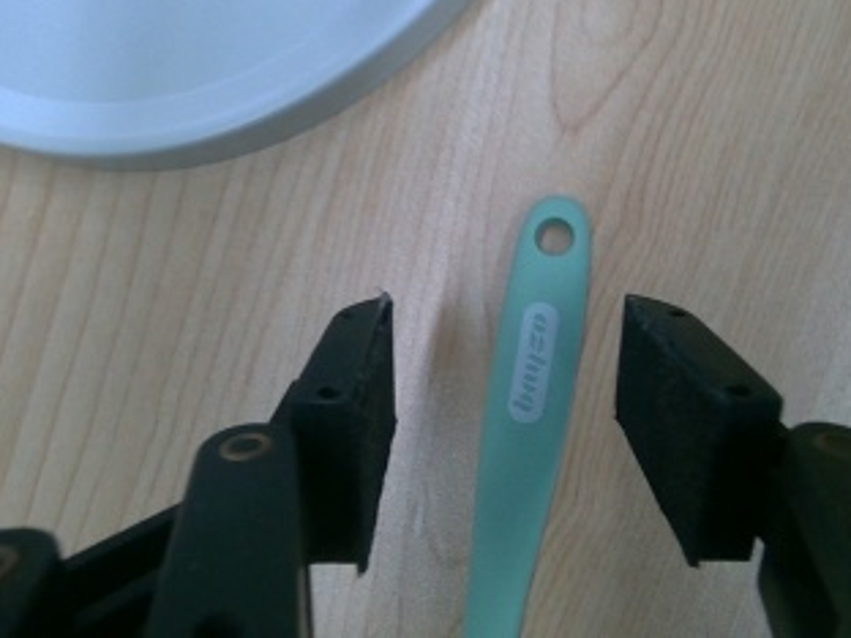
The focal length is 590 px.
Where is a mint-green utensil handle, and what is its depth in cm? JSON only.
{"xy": [525, 448], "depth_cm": 12.4}
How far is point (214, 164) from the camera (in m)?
0.139
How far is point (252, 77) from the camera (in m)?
0.127
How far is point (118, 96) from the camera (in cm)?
13.2
